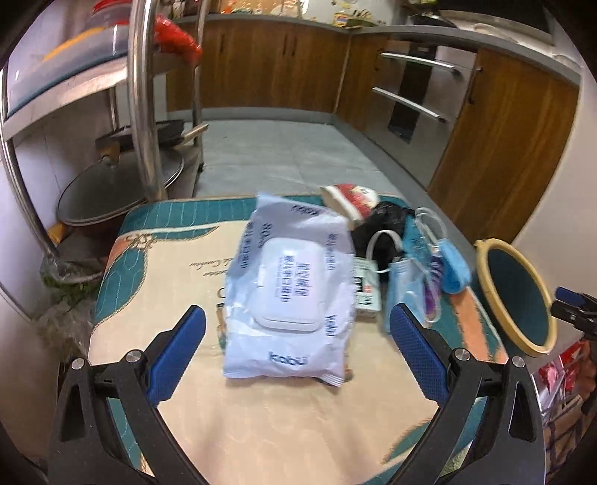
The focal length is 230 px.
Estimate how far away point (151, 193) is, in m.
0.30
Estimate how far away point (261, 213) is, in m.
0.23
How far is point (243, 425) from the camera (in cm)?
13.9
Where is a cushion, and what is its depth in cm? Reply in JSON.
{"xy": [299, 414], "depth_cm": 15.2}
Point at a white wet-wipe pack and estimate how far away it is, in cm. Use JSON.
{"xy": [289, 287], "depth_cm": 20.6}
